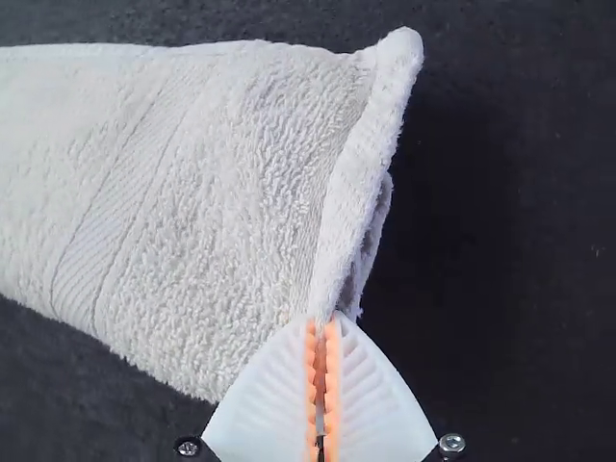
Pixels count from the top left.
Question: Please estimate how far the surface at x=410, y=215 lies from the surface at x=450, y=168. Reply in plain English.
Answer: ~1.8 cm

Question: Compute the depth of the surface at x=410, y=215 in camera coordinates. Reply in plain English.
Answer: I'd say 14.8 cm.

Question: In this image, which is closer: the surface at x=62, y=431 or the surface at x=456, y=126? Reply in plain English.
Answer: That's the surface at x=456, y=126.

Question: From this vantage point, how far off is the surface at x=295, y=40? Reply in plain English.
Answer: About 16.8 cm.

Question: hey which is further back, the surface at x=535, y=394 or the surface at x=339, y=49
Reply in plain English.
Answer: The surface at x=339, y=49 is further.

